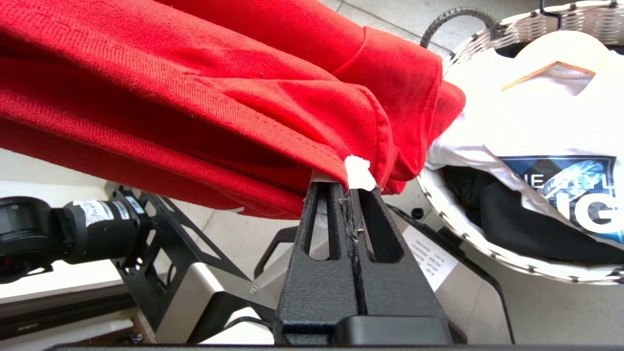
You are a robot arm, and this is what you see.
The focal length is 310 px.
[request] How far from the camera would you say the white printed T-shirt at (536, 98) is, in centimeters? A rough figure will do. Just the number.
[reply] 43
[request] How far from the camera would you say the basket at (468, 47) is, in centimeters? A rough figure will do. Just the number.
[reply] 48
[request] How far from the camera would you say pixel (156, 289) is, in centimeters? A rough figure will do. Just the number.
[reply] 45
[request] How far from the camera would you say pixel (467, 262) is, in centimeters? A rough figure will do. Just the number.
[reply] 53
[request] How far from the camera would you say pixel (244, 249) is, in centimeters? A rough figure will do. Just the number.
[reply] 110
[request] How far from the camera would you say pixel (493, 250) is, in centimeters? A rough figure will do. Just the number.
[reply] 43
